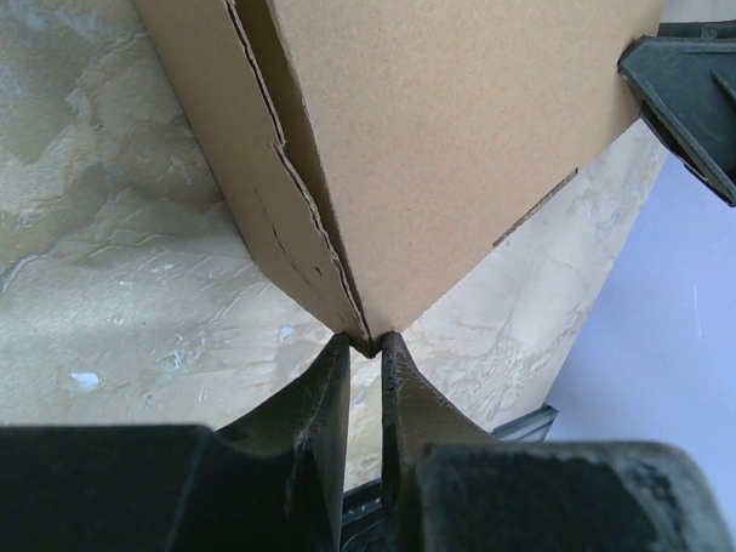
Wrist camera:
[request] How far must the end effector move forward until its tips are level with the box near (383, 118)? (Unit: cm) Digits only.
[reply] 1.3
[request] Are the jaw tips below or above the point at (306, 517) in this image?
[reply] above
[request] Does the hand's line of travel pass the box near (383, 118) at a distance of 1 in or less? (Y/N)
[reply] N
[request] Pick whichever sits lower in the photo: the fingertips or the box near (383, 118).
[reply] the fingertips
